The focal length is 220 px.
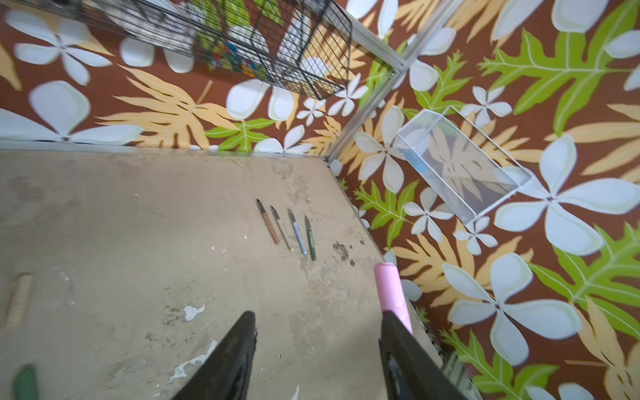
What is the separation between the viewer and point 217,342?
1.178 feet

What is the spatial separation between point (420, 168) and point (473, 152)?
140 mm

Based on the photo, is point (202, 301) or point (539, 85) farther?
point (539, 85)

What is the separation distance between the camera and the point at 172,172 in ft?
1.58

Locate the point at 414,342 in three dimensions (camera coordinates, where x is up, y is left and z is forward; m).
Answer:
(-0.045, -0.032, 0.074)

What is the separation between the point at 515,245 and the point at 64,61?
931mm

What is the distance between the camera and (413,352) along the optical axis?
2.76 inches

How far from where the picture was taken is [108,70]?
36.9 centimetres

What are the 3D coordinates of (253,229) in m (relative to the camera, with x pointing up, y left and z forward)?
(-0.068, 0.149, 0.516)

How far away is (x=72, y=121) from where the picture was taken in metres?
0.40

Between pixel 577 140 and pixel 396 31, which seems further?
pixel 396 31

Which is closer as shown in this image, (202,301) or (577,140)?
(202,301)

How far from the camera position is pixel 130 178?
426 mm

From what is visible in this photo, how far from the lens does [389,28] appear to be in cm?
57.6

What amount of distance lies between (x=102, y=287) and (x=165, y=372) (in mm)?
145

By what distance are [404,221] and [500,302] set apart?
303 mm

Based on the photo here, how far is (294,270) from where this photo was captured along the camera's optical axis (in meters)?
0.52
